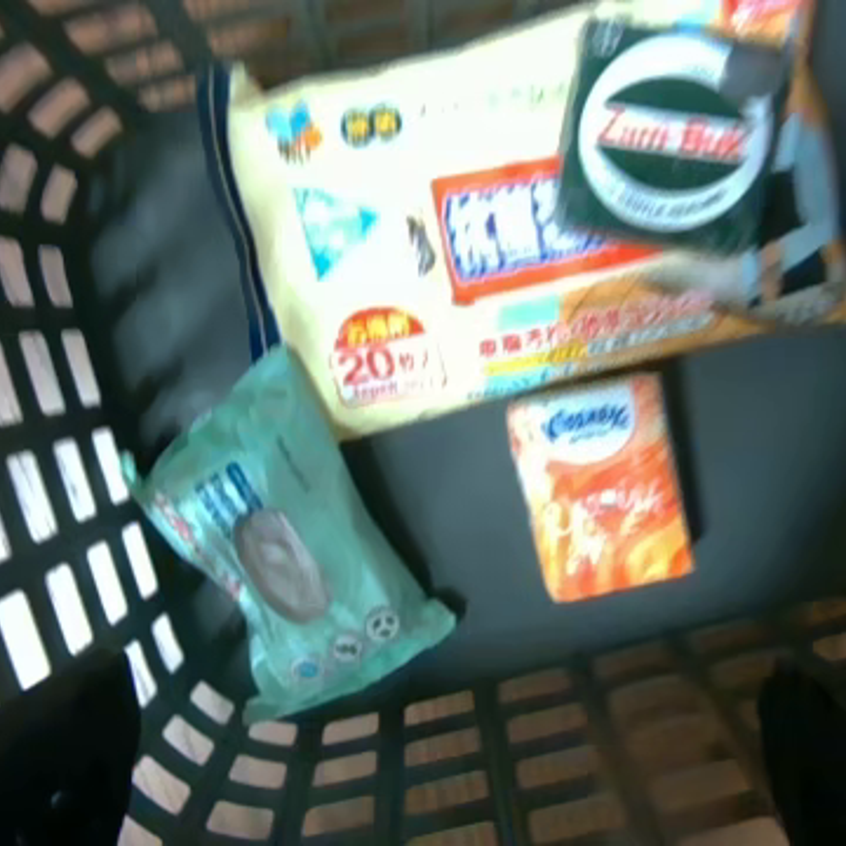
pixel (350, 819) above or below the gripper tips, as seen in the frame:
below
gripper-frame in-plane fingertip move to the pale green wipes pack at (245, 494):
left: 2.6 inches, down: 2.4 inches
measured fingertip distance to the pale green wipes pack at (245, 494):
6.9 inches
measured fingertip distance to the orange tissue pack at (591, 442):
7.4 inches
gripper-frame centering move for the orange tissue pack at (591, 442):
right: 2.1 inches, down: 2.1 inches
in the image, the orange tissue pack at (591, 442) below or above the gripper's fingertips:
above
